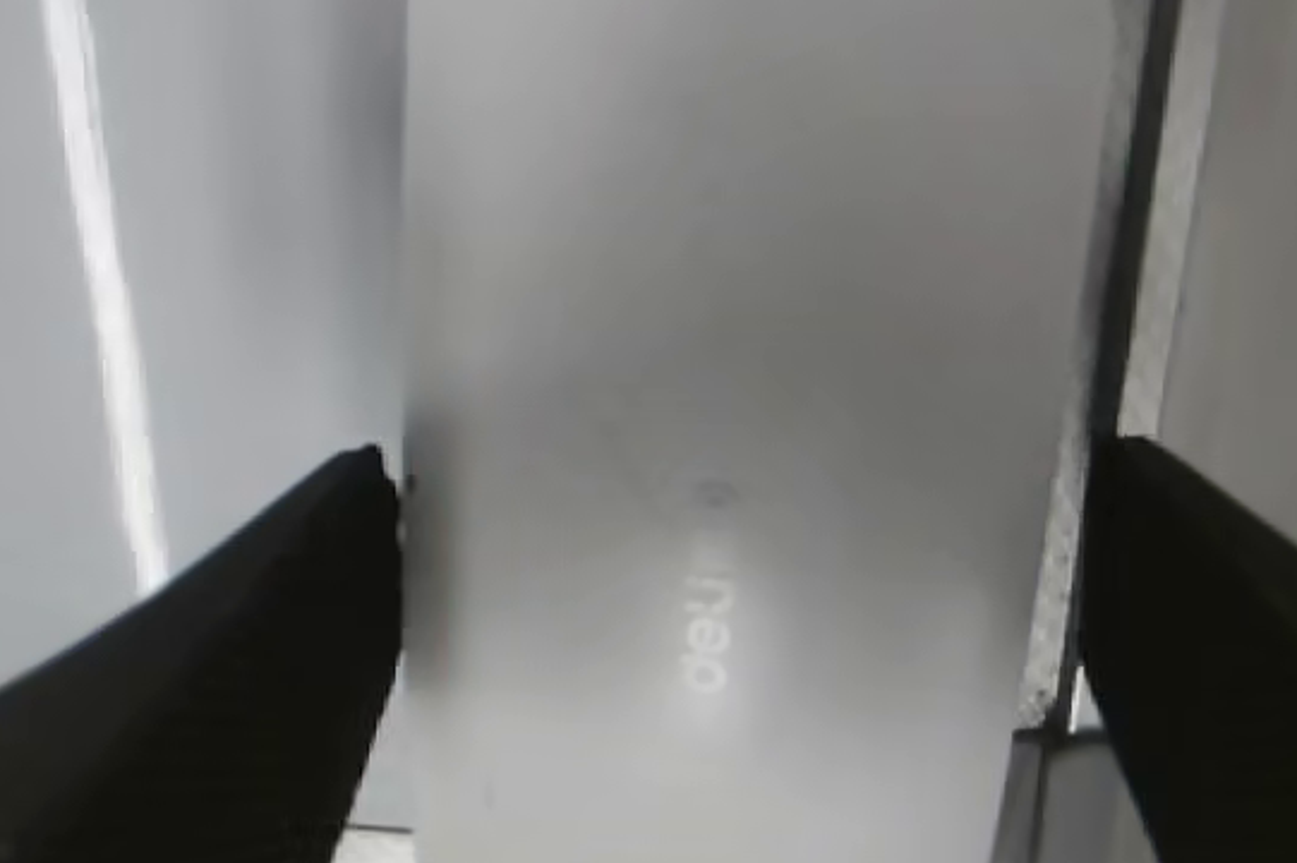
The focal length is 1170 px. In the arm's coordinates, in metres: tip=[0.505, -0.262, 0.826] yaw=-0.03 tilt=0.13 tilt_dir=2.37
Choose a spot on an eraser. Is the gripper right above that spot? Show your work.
Eraser: at (741, 370)
Going straight down, the gripper lands at: (734, 524)
Error right in the picture ≈ 0.000 m
Error up in the picture ≈ 0.018 m
Picture right, in the arm's axes = (cos(yaw), sin(yaw)) = (cos(-0.03), sin(-0.03)) = (1.000, -0.030)
Picture up, in the arm's axes = (-sin(yaw), cos(yaw)) = (0.030, 1.000)
Move = error right * picture right + error up * picture up = 0.000 * (1.000, -0.030) + 0.018 * (0.030, 1.000) = (0.001, 0.018) m
Goal = tip + move = (0.505, -0.262) + (0.001, 0.018) = (0.506, -0.244) m
Length of the move = sqrt(0.001^2 + 0.018^2) = 0.018 m
Lined up (within 0.02 m)? 0.018 < 0.02, so yes
